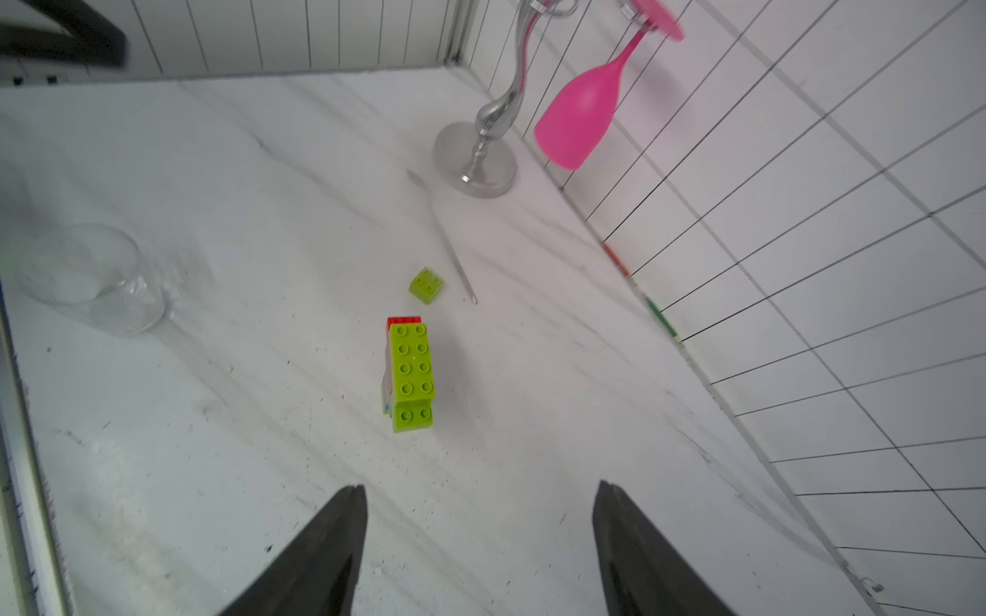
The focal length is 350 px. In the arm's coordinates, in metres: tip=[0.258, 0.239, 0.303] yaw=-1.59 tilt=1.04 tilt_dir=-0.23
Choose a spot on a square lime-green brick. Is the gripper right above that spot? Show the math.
Square lime-green brick: at (426, 285)
Where the gripper would land: (379, 523)
Error right in the image ≈ 0.018 m
Error up in the image ≈ 0.244 m
Image right, in the arm's axes = (cos(yaw), sin(yaw)) = (cos(-1.59), sin(-1.59)) = (-0.019, -1.000)
Image up, in the arm's axes = (-sin(yaw), cos(yaw)) = (1.000, -0.019)
Move = error right × image right + error up × image up = 0.018 × (-0.019, -1.000) + 0.244 × (1.000, -0.019) = (0.244, -0.023) m
New position = tip + move = (0.258, 0.239) + (0.244, -0.023) = (0.502, 0.216) m
Length of the move = √(0.244² + (-0.023)²) = 0.245 m
Lined up (within 0.02 m)? 0.245 ≥ 0.02, so no
